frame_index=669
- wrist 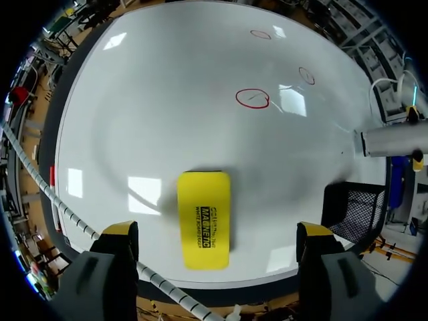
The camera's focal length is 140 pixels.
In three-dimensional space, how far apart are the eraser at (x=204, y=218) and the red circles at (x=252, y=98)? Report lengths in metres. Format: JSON {"estimate_m": 0.148}
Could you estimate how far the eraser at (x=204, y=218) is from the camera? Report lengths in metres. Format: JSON {"estimate_m": 0.124}
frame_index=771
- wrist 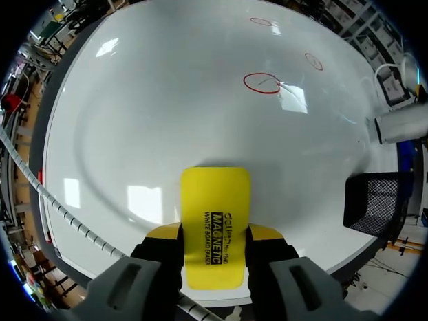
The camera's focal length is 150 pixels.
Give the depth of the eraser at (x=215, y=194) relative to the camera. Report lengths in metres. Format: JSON {"estimate_m": 0.094}
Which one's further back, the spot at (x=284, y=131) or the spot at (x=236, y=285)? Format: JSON {"estimate": "spot at (x=284, y=131)"}
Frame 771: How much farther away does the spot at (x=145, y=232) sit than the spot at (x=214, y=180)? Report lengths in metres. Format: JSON {"estimate_m": 0.022}
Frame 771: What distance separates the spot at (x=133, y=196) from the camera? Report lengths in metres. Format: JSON {"estimate_m": 0.120}
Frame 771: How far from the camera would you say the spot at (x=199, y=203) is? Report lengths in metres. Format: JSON {"estimate_m": 0.093}
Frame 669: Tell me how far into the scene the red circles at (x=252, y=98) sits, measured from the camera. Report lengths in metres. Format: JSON {"estimate_m": 0.160}
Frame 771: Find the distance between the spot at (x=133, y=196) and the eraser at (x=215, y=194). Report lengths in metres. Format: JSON {"estimate_m": 0.082}
